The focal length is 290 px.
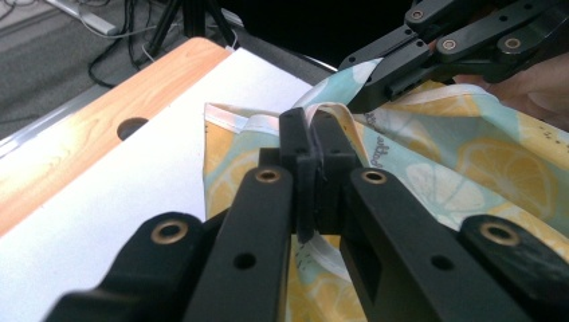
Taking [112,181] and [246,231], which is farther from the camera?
[112,181]

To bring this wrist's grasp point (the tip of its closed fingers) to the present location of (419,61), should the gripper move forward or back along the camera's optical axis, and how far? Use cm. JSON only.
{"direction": "forward", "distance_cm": 3.1}

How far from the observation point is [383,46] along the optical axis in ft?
0.48

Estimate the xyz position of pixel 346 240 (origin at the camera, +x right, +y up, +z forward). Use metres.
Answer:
(0.018, -0.022, 0.082)

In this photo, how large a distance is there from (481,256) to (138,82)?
51.6 centimetres

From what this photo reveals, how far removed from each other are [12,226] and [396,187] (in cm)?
41.0

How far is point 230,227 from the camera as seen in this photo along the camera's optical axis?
6.2 centimetres

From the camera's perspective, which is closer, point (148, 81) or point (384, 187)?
point (384, 187)

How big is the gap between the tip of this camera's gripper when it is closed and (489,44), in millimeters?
102

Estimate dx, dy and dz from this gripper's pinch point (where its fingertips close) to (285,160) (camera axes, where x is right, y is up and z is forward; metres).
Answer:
(-0.005, -0.004, -0.020)

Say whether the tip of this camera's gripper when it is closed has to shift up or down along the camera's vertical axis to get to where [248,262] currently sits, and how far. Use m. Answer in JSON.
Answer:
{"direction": "down", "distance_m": 0.024}

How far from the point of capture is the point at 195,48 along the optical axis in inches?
21.35

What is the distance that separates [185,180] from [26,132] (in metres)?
1.03

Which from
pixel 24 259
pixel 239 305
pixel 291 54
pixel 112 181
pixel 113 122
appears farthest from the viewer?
pixel 291 54

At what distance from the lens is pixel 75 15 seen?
1.38 meters

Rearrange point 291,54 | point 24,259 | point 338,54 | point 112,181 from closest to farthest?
point 24,259, point 112,181, point 338,54, point 291,54

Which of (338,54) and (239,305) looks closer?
(239,305)

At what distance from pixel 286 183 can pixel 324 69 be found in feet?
4.85

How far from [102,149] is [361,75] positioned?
377 millimetres

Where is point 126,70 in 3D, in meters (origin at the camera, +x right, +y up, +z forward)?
(-0.702, 0.404, 1.288)

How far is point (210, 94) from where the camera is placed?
464 millimetres

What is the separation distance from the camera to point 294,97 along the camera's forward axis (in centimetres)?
50.3

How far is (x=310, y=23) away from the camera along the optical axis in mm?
1314

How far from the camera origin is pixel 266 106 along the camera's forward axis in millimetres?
474

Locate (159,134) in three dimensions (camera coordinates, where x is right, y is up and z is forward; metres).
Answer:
(-0.172, 0.036, 0.398)

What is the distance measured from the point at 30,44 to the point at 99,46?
0.26 metres

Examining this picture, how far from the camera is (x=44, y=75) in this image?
1.18 m
